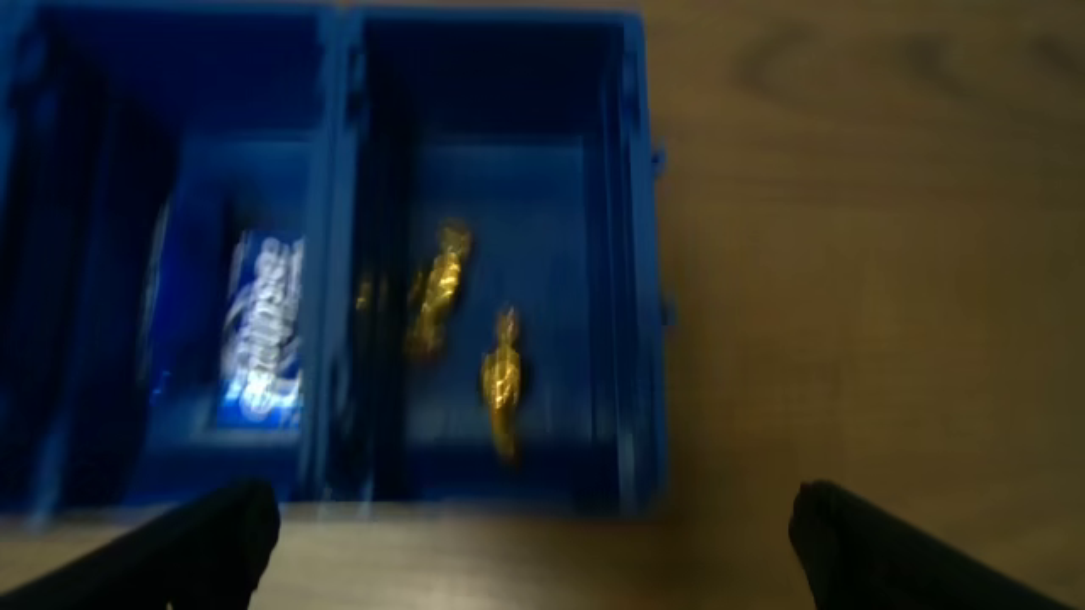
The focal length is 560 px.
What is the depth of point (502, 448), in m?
0.226
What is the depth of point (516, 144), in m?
0.255
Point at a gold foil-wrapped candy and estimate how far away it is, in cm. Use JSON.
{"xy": [443, 287], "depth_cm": 23.7}
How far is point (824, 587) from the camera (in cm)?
8.9
